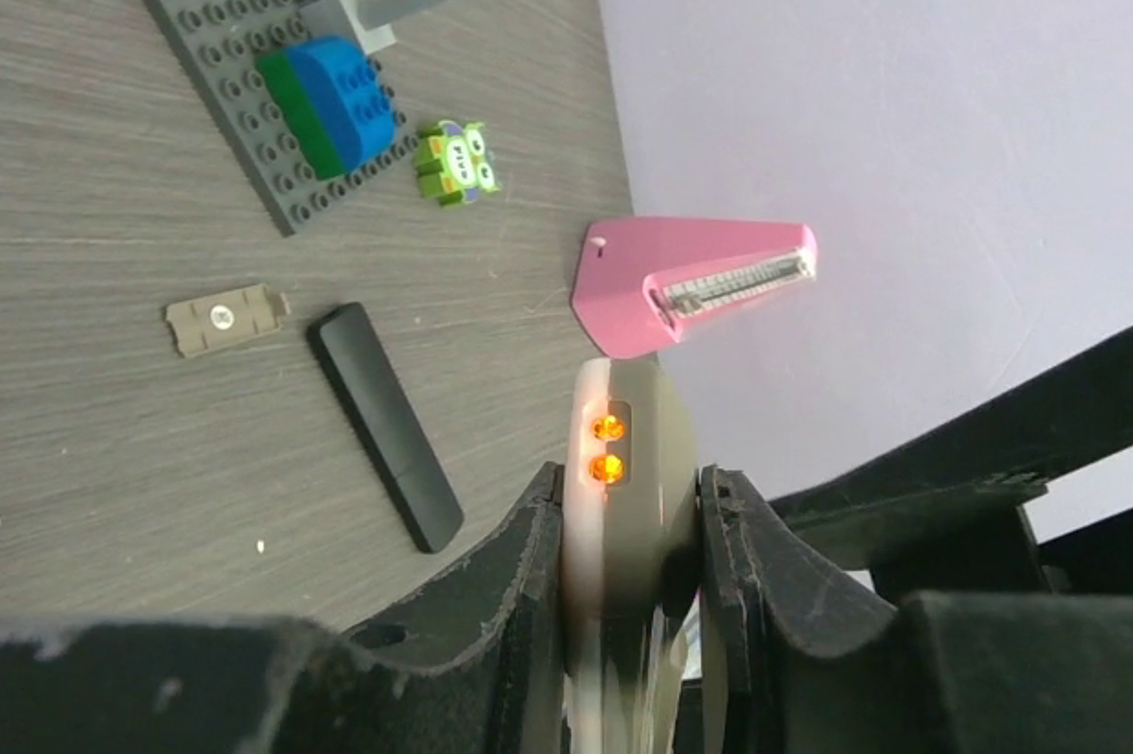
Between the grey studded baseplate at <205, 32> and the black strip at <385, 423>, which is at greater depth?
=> The black strip.
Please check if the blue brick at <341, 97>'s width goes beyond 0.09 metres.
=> No.
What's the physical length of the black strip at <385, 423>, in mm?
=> 153 millimetres.
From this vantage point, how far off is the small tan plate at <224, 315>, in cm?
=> 36.4 centimetres.
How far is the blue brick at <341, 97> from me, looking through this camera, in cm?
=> 38.9 centimetres.
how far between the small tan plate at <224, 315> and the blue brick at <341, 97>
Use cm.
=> 12.1 centimetres.
